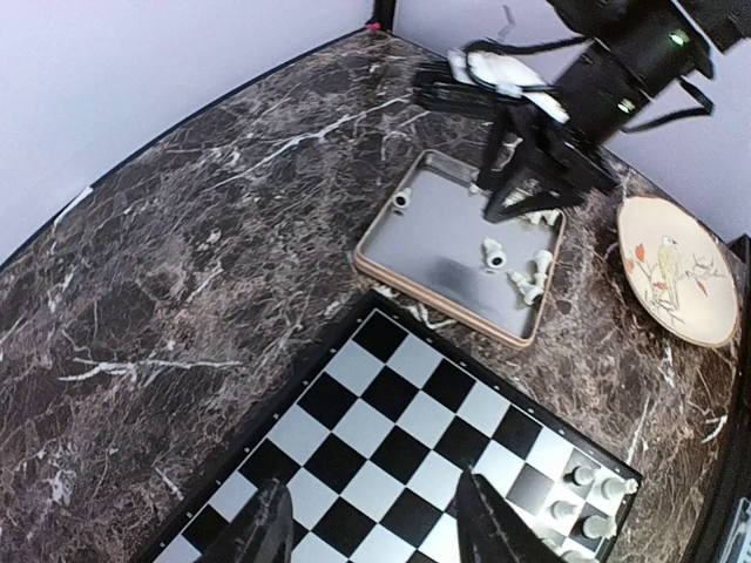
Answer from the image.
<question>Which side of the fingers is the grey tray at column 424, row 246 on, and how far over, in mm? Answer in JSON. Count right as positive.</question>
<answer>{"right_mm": 49}</answer>
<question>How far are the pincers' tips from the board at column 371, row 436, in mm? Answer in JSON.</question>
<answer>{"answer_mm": 177}</answer>
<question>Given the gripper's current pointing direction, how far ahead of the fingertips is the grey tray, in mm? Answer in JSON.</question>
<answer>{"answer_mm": 284}</answer>
